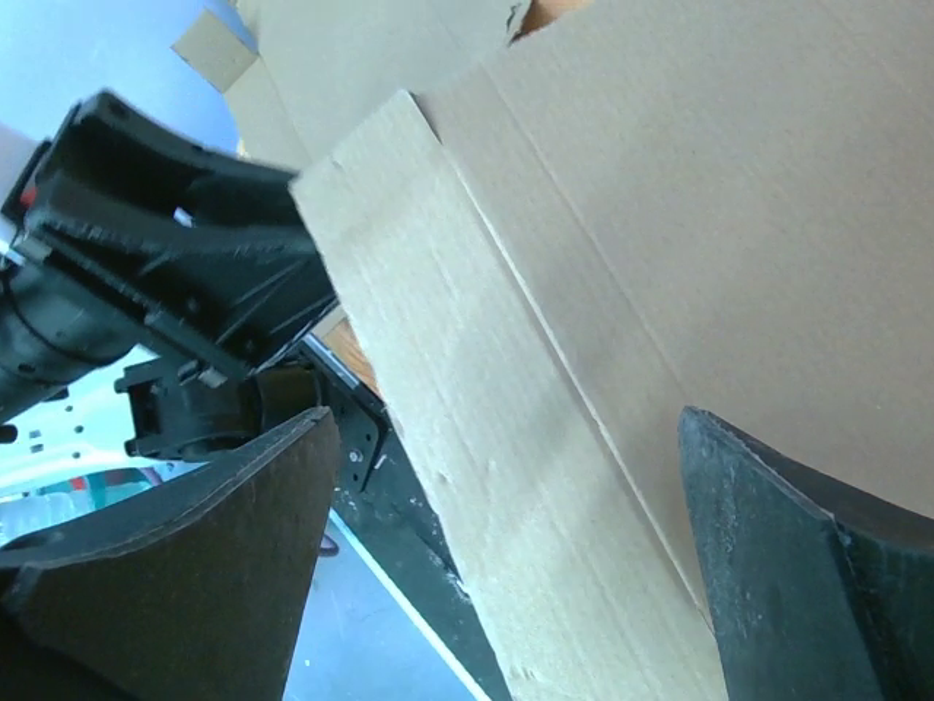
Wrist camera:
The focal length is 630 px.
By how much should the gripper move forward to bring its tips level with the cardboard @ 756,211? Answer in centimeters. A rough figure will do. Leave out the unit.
6
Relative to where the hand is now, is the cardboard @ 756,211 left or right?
right
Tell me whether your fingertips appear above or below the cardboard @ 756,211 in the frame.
below
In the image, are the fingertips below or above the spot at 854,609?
above
